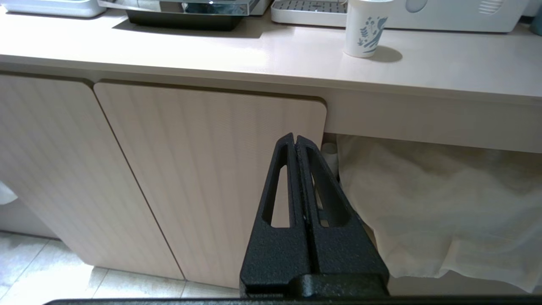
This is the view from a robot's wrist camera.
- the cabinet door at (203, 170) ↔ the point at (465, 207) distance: 644 millimetres
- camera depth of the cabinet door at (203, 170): 578 millimetres
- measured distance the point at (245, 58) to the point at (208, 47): 81 millimetres
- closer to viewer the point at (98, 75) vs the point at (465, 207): The point at (98, 75)
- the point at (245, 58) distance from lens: 458 millimetres
